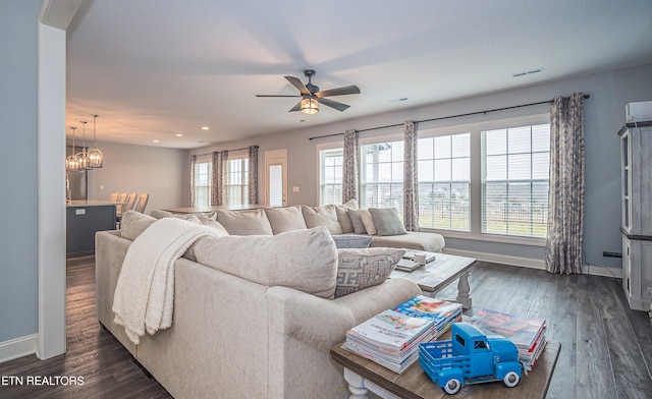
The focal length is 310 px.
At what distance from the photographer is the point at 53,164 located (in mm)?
2223

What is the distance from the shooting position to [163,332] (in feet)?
5.56

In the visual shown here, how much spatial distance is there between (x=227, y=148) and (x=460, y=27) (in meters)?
7.94

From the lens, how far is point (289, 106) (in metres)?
5.61

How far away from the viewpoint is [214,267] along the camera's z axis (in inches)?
57.1

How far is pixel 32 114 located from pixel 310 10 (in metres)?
2.25

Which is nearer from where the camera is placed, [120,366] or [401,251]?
[401,251]

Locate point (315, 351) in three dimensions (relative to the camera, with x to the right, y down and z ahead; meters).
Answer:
(-0.04, 0.55, 1.14)

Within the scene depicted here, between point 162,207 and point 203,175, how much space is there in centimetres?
191

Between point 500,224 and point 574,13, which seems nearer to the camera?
point 574,13

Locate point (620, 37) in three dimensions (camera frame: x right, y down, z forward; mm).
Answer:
(2981, -1642, 3164)

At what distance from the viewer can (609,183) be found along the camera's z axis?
4.11 meters

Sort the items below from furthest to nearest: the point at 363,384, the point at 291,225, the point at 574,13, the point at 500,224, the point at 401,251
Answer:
the point at 500,224
the point at 291,225
the point at 574,13
the point at 401,251
the point at 363,384

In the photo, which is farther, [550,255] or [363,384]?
[550,255]

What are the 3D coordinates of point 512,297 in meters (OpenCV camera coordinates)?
(2.01, 1.06, 3.37)

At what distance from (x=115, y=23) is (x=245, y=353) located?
3200mm

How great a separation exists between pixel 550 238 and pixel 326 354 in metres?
4.49

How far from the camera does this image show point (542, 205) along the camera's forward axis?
181 inches

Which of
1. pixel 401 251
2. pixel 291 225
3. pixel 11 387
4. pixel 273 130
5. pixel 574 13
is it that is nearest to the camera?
pixel 401 251

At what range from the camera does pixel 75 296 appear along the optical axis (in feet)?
11.1

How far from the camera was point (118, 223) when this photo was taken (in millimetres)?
6949

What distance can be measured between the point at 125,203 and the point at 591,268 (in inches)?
352

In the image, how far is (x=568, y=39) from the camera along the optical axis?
3.21 metres
